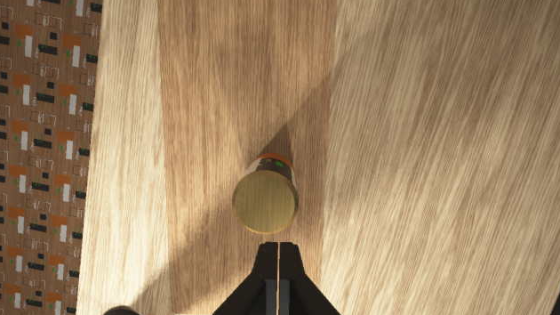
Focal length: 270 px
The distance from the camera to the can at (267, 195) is 258 mm.
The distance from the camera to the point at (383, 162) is 375 mm.
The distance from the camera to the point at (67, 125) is 1009 mm.
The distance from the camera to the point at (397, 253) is 397 mm.
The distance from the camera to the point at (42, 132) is 1015 mm.
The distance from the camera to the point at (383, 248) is 396 mm.
